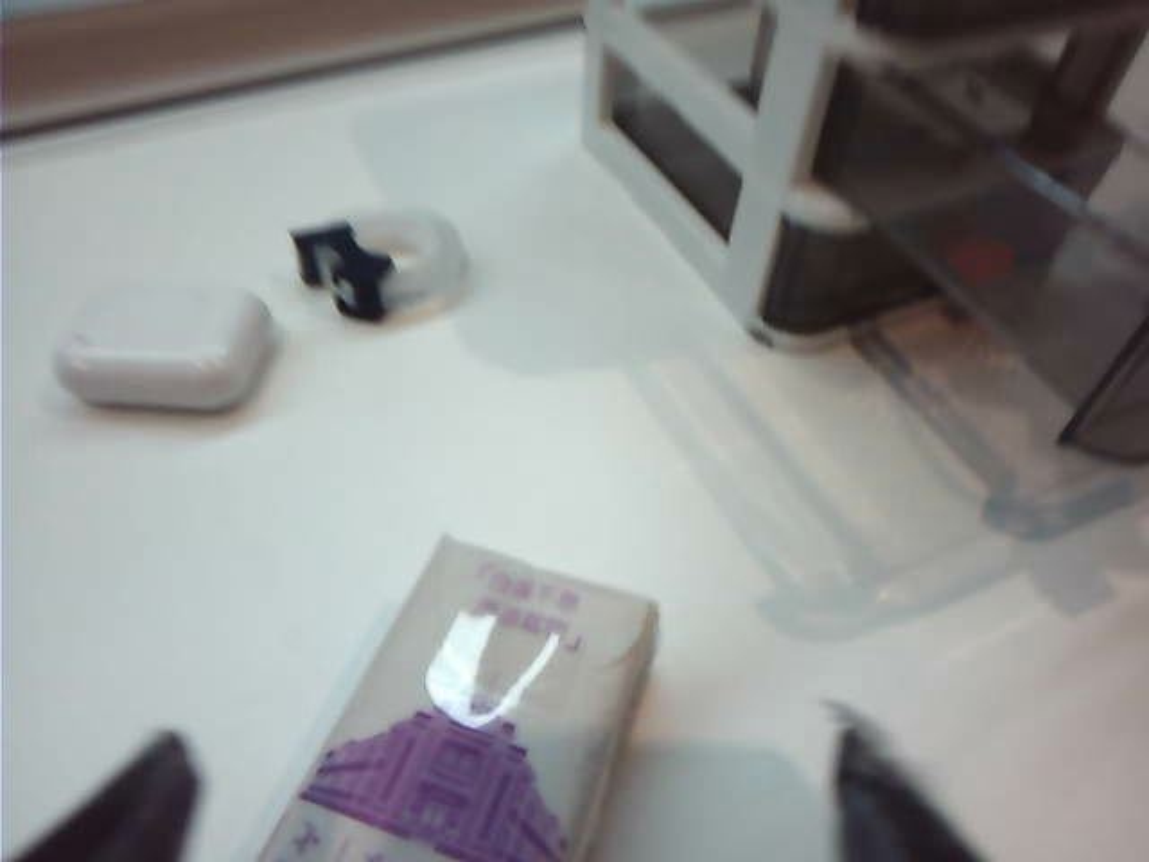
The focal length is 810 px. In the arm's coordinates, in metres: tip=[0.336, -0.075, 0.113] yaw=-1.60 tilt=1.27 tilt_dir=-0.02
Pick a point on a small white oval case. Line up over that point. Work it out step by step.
Small white oval case: at (164, 347)
Spot straight below the gripper: below the image
Gap right in the image ≈ -0.118 m
Gap up in the image ≈ 0.144 m
Image right, in the arm's axes = (cos(yaw), sin(yaw)) = (cos(-1.60), sin(-1.60)) = (-0.029, -1.000)
Image up, in the arm's axes = (-sin(yaw), cos(yaw)) = (1.000, -0.029)
Move = gap right × image right + gap up × image up = -0.118 × (-0.029, -1.000) + 0.144 × (1.000, -0.029) = (0.147, 0.114) m
Goal = tip + move = (0.336, -0.075) + (0.147, 0.114) = (0.483, 0.039) m
Length of the move = √(0.147² + 0.114²) = 0.186 m
Lined up already (within 0.02 m)? 0.186 ≥ 0.02, so no
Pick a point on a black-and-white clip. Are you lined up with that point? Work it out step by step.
Black-and-white clip: at (374, 268)
Spot straight below the gripper: below the image
Gap right in the image ≈ -0.068 m
Gap up in the image ≈ 0.191 m
Image right, in the arm's axes = (cos(yaw), sin(yaw)) = (cos(-1.60), sin(-1.60)) = (-0.029, -1.000)
Image up, in the arm's axes = (-sin(yaw), cos(yaw)) = (1.000, -0.029)
Move = gap right × image right + gap up × image up = -0.068 × (-0.029, -1.000) + 0.191 × (1.000, -0.029) = (0.193, 0.062) m
Goal = tip + move = (0.336, -0.075) + (0.193, 0.062) = (0.529, -0.013) m
Length of the move = √(0.193² + 0.062²) = 0.203 m
Lined up (within 0.02 m)? 0.203 ≥ 0.02, so no
